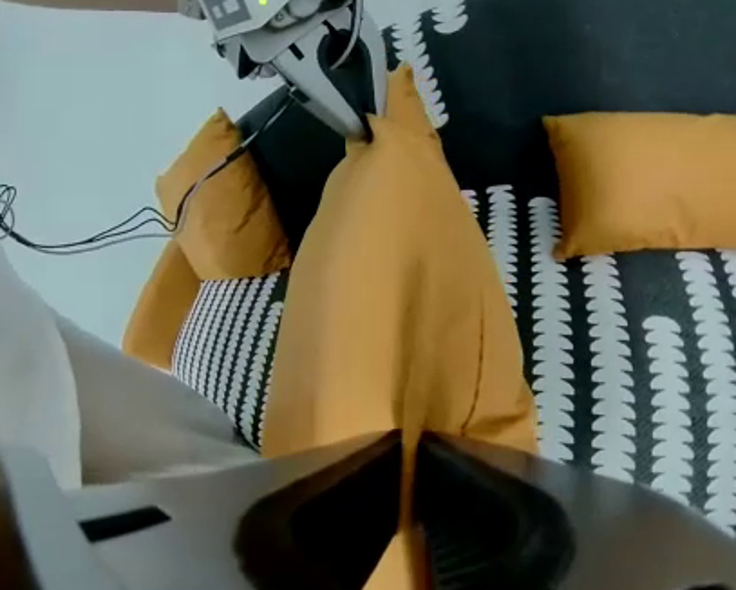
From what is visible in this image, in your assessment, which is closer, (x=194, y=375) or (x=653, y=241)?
(x=653, y=241)

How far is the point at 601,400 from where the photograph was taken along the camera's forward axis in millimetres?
206

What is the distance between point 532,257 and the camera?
0.32m

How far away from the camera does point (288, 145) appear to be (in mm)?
546

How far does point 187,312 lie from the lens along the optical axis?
88.2 centimetres

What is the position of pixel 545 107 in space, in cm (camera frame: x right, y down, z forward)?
(22.8, -25.6, 27.4)

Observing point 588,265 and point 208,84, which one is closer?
point 588,265

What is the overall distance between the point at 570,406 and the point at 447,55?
0.46m

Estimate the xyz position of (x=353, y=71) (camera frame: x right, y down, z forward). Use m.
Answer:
(-0.021, -0.204, 0.211)

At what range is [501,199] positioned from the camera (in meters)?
0.40

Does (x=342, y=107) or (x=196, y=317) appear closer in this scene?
(x=342, y=107)

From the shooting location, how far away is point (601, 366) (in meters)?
0.22

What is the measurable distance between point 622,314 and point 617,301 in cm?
1.7

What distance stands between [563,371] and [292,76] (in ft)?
1.20

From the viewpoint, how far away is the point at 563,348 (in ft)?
0.83

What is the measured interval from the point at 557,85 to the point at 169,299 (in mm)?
1143

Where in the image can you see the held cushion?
(400, 308)

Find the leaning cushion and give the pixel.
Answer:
(686, 181)

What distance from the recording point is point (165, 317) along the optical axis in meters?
0.85
